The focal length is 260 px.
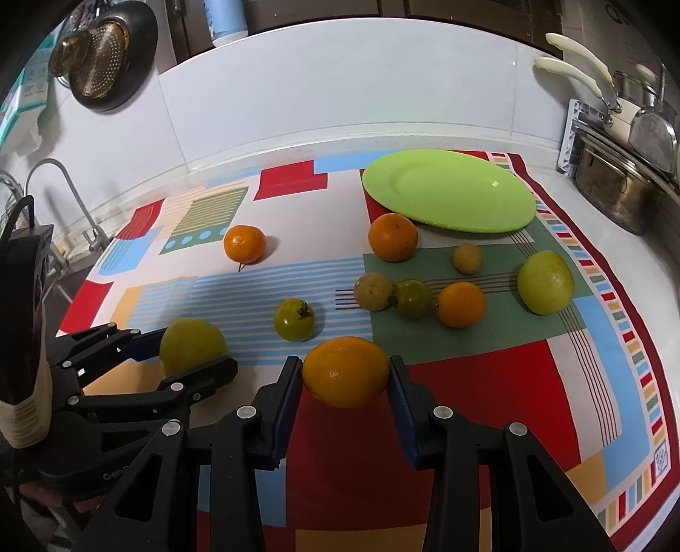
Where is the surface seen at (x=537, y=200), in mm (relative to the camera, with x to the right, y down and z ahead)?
(273, -130, 279)

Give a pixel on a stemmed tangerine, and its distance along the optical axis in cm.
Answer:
[244, 244], 22.0 cm

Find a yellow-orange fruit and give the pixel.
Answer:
(347,372)

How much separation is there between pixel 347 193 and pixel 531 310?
0.24m

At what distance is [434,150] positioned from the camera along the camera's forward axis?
345 mm

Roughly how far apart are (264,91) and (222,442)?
0.43 meters

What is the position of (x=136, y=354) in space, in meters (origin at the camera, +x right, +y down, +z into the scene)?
(-0.142, 0.043, 0.133)

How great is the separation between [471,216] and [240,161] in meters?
0.35

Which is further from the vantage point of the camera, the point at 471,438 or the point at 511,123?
the point at 511,123

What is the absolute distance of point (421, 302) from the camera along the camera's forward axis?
0.17 metres

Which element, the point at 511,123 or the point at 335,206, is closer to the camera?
the point at 335,206

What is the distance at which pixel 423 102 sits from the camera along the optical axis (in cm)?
31.7

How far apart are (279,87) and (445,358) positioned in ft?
1.34

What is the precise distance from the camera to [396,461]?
121mm

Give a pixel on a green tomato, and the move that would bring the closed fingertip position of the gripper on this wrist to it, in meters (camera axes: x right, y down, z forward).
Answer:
(293, 319), offset (-0.033, -0.019, 0.036)

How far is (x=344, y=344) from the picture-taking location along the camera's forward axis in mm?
109

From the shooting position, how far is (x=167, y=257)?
0.28 metres

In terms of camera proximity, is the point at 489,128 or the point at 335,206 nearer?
the point at 335,206

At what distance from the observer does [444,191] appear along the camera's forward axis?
0.29 m

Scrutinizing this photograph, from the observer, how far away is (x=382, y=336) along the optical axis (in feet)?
0.58

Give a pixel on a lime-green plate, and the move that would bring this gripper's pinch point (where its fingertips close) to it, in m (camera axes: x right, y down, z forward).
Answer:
[446,191], offset (0.126, -0.161, 0.161)

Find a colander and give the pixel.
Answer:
[101,55]
